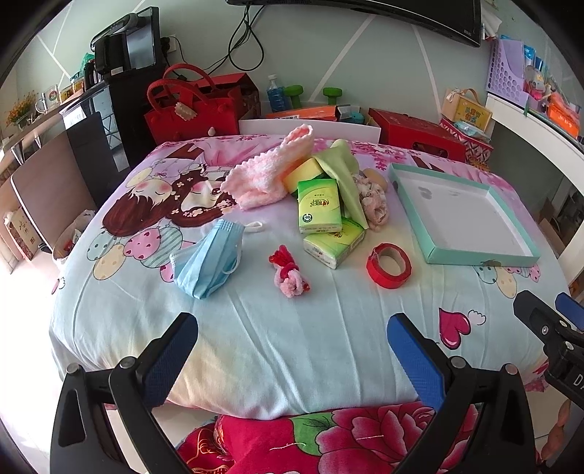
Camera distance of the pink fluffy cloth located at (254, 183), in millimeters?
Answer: 295 millimeters from the camera.
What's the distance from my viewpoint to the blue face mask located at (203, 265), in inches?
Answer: It's about 8.4 inches away.
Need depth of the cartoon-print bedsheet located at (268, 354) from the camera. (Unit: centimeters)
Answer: Maybe 18.4 centimeters.
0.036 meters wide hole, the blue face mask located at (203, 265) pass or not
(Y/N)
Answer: N
